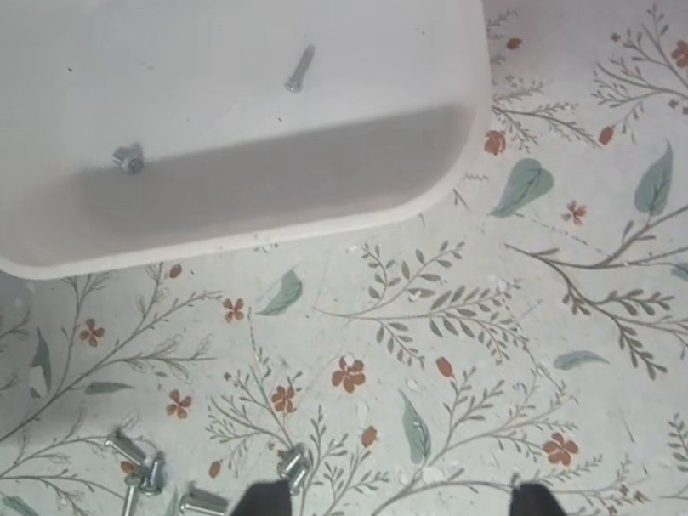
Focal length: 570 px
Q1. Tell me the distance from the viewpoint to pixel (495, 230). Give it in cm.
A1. 27.5 centimeters

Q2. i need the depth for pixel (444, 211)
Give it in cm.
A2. 28.2 centimeters

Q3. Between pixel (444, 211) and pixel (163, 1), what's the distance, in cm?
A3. 19.1 centimeters

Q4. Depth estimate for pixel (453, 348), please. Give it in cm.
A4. 28.2 centimeters

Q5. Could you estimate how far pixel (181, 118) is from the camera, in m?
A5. 0.316 meters

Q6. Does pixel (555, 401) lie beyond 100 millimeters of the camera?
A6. Yes

